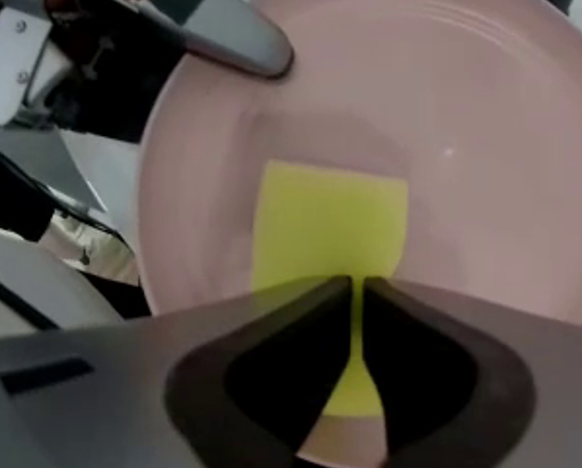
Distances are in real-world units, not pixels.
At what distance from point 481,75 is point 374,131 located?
0.067m

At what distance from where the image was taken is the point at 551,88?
10.7cm

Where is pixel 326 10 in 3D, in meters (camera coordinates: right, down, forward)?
(0.015, -0.120, 0.129)

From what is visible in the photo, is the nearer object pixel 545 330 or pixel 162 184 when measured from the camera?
pixel 545 330

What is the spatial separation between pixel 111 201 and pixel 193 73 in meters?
0.176

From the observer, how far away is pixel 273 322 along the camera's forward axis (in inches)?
3.37

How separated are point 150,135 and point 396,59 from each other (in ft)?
0.420

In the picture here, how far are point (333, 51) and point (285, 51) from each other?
0.028m

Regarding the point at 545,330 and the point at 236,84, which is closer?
the point at 545,330

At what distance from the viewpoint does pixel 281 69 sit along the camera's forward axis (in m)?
0.132

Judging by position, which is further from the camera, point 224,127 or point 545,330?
point 224,127

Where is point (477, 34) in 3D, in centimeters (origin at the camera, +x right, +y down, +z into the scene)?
(9.9, -10.2, 11.0)

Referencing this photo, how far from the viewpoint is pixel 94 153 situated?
27.5 centimetres

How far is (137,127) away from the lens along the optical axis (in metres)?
0.155

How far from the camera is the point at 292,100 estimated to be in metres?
0.142

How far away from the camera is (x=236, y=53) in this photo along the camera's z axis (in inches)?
4.63

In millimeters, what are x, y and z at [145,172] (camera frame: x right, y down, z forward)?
(-67, -24, 131)

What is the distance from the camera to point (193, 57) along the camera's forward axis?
0.408ft

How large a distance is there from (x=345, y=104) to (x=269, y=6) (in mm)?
69

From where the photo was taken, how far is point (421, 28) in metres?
0.119

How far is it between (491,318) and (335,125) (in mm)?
111
